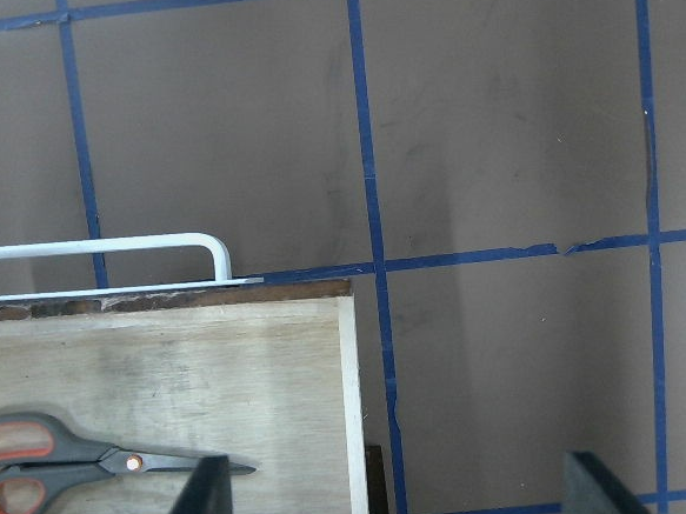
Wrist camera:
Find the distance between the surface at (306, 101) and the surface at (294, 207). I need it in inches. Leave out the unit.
3.6
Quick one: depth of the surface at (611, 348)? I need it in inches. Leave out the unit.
18.8
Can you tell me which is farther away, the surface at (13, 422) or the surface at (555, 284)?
surface at (555, 284)
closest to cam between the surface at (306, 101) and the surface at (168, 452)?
surface at (168, 452)
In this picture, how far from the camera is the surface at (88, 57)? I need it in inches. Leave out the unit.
18.4
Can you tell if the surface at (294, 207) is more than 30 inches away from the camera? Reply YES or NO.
NO
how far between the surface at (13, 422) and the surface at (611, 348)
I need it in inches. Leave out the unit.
18.6
